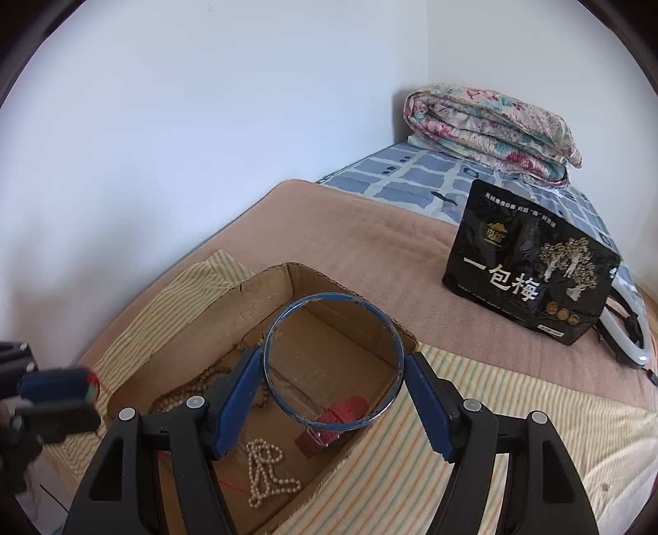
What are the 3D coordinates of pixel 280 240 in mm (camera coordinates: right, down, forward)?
(-82, -74, 403)

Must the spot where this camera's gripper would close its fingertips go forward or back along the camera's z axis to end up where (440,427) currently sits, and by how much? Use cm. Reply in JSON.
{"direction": "back", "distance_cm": 5.9}

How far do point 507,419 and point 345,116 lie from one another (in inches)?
30.15

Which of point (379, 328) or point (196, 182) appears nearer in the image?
point (379, 328)

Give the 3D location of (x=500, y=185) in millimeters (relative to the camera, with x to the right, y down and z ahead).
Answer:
(550, -324, 636)

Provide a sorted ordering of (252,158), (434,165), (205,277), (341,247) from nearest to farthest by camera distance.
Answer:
(205,277) → (341,247) → (252,158) → (434,165)

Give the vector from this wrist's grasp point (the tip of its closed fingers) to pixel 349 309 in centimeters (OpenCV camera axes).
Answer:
(1.7, -1.4, 11.3)

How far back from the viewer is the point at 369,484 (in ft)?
0.54

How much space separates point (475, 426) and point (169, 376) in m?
0.25

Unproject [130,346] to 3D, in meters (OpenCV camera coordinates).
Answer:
(-0.274, 0.082, 0.260)

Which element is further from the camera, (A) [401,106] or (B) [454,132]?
(A) [401,106]

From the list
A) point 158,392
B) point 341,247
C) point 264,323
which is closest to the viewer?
point 158,392

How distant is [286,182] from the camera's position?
1.732 feet

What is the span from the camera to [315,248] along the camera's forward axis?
38.6 cm

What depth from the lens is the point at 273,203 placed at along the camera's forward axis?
0.48 metres

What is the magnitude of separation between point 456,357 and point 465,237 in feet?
0.46

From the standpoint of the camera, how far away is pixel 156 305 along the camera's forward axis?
0.994ft

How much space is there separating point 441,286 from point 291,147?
43.8cm

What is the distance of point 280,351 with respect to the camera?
25.4 centimetres

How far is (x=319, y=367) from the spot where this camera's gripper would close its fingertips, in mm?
123

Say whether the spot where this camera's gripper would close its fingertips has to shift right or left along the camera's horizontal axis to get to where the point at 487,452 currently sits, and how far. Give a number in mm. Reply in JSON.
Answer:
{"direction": "right", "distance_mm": 42}

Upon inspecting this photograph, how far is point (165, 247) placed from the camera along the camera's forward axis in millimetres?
363

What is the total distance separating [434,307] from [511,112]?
853 millimetres

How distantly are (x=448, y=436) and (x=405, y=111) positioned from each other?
104.7 cm

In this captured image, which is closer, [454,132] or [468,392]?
[468,392]

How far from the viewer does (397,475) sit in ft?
0.55

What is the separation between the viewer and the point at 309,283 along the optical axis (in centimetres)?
26.7
